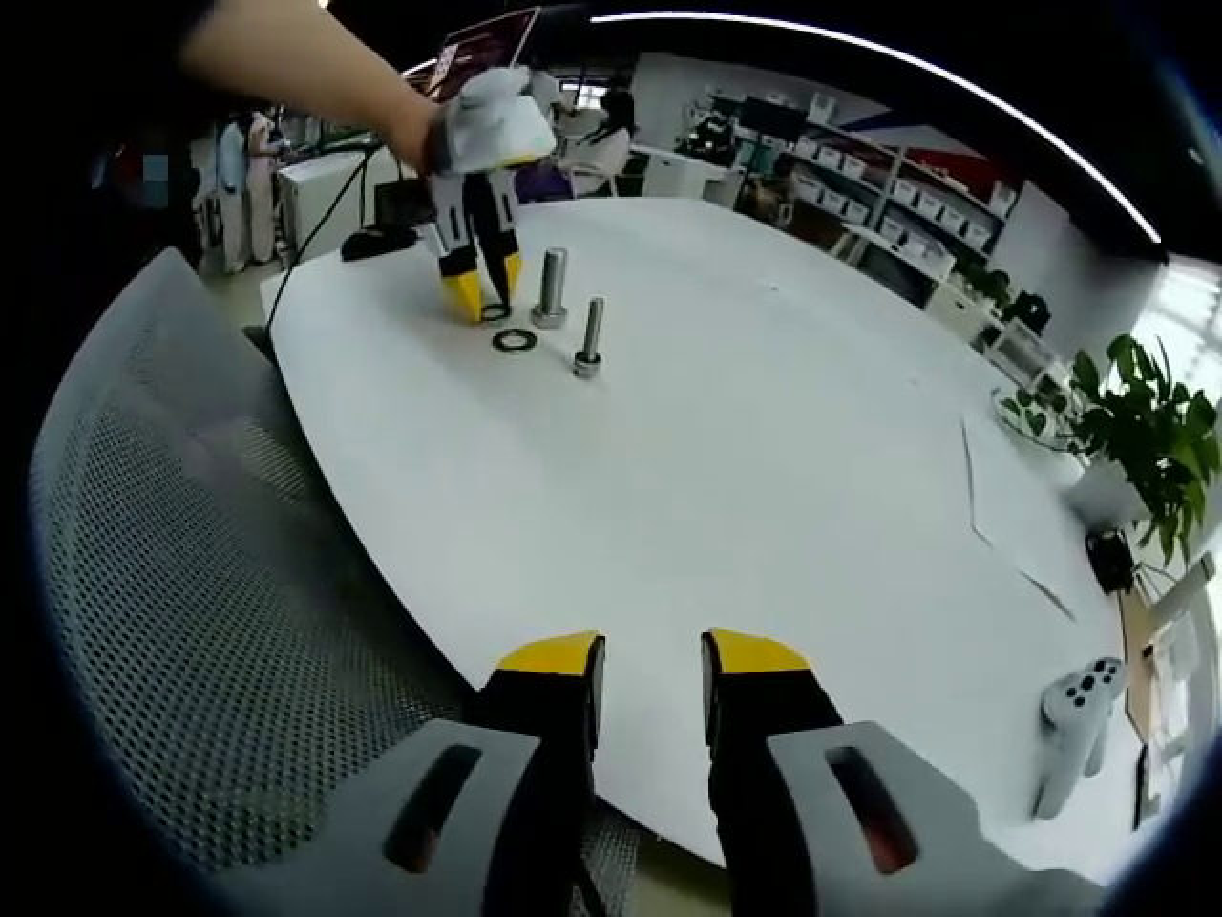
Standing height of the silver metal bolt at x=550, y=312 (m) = 0.067
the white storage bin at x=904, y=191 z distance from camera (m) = 3.167
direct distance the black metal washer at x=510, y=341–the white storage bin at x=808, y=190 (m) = 5.338
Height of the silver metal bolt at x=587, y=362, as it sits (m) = 0.053
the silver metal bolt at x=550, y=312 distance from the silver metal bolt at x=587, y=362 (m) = 0.079
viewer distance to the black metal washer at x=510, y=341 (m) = 0.312
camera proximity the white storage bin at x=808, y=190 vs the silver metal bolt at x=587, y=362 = silver metal bolt
